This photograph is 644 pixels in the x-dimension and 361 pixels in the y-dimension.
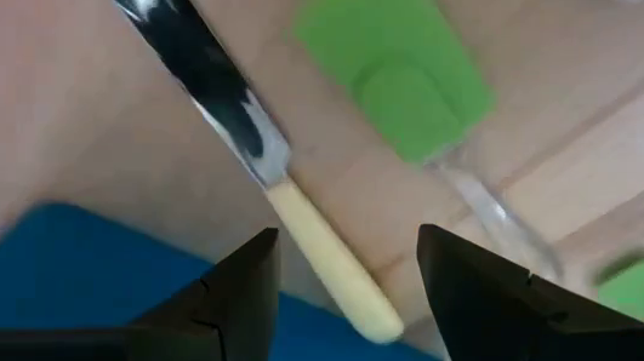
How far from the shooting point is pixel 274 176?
135 mm

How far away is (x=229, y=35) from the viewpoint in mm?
102

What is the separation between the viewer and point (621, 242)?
0.546 feet

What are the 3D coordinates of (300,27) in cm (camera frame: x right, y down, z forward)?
(-0.6, -4.0, 10.0)

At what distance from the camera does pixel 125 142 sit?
124 mm

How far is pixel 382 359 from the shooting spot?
0.183 meters

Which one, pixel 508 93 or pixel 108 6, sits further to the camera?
pixel 508 93

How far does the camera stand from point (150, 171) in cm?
13.2

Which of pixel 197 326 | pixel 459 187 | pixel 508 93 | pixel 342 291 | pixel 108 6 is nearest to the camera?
pixel 197 326

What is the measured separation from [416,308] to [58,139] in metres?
0.169

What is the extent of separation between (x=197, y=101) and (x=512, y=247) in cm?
13.7

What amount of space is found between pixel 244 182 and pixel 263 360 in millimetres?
66

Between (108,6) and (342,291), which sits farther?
(342,291)

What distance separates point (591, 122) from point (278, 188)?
103mm

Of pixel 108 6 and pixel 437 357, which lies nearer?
pixel 108 6

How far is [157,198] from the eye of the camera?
14.1 centimetres

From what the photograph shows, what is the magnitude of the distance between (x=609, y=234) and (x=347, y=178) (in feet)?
0.369

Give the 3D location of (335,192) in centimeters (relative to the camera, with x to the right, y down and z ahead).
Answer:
(0.5, 0.4, 14.2)

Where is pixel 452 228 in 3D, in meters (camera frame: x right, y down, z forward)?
(0.051, 0.019, 0.157)

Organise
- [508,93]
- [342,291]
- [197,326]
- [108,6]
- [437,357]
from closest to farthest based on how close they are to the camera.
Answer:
[197,326], [108,6], [508,93], [342,291], [437,357]

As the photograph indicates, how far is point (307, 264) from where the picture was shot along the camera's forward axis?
170 mm

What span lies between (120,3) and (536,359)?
4.52 inches

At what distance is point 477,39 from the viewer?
10.4 cm
